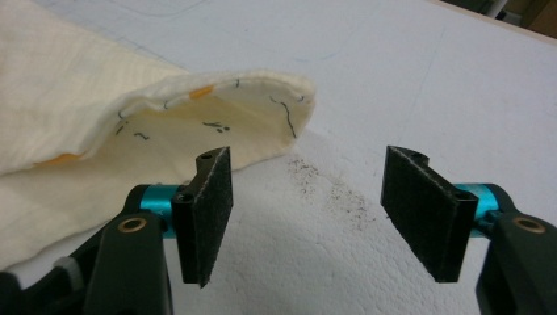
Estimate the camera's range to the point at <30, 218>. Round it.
About 5 inches.
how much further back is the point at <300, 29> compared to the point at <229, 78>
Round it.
About 5 inches.
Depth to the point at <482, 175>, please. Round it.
About 7 inches.
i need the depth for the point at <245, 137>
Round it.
About 6 inches.
